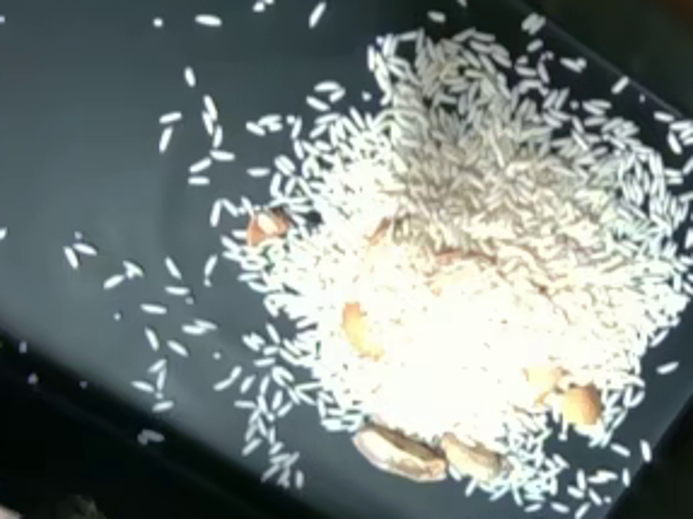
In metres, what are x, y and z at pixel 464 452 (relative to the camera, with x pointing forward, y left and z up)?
(0.231, -0.036, -0.058)

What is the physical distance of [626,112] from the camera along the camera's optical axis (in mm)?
211

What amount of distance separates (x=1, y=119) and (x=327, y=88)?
0.289 feet

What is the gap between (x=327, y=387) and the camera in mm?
232

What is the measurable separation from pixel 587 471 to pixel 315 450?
0.271 ft

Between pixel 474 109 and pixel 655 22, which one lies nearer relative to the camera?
pixel 655 22

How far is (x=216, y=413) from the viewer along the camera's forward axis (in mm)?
238

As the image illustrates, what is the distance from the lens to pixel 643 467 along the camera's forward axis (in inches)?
9.01

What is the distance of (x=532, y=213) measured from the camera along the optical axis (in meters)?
0.216

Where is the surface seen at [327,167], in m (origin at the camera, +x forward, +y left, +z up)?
(0.221, 0.004, 0.025)

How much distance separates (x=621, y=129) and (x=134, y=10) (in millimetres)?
136

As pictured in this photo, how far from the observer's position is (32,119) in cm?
22.8

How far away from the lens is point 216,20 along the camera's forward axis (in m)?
0.218

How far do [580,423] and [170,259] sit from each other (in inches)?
5.04

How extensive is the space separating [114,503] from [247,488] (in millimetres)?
38

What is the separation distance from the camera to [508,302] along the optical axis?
220 mm

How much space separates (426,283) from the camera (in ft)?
0.725

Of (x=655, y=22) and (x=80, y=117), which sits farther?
(x=80, y=117)

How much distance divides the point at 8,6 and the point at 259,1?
0.066 m

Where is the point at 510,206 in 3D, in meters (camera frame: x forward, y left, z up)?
(0.216, -0.046, 0.015)

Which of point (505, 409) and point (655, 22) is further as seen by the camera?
point (505, 409)
